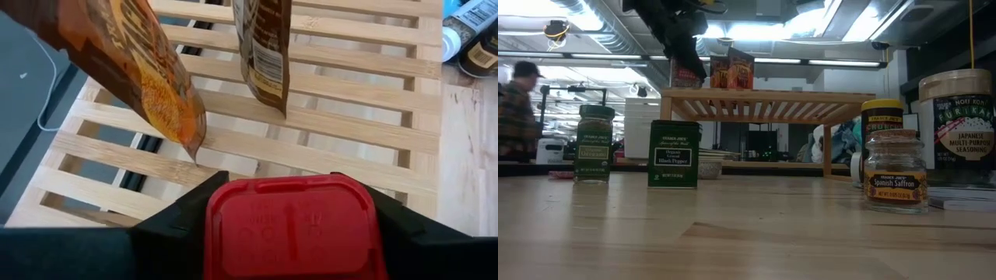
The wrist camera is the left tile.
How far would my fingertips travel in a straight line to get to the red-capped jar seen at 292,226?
Approximately 1.6 inches
